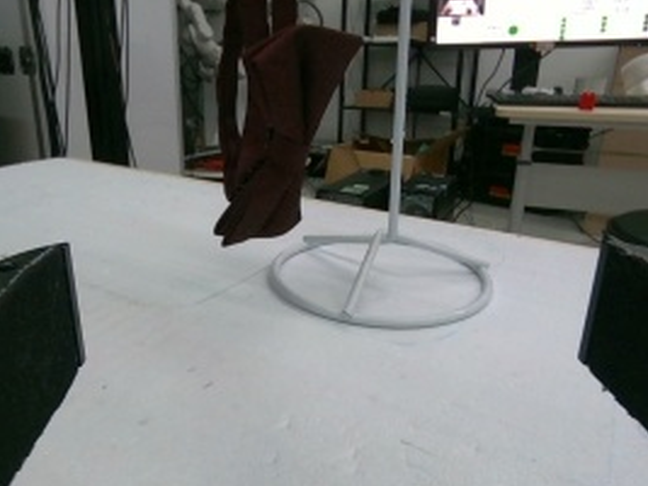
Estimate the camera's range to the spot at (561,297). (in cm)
Around 32.3 centimeters.
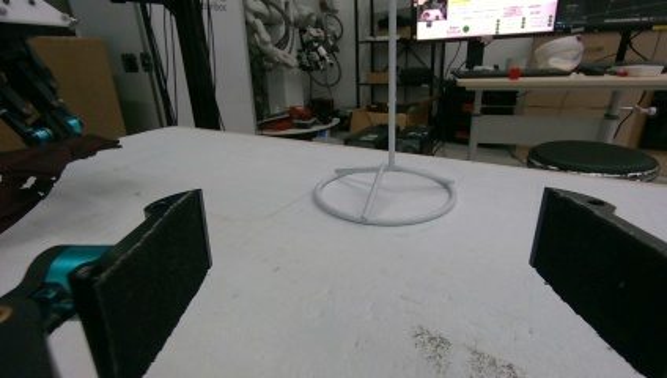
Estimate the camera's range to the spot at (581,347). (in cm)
Around 16.1 centimeters.
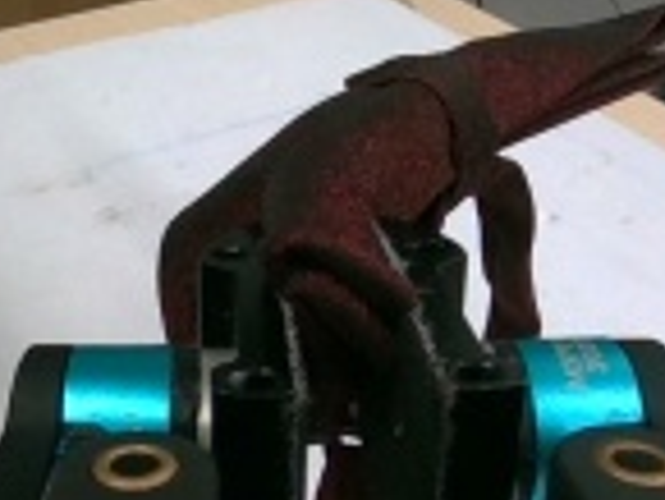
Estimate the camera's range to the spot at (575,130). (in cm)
Around 53.0 centimeters.
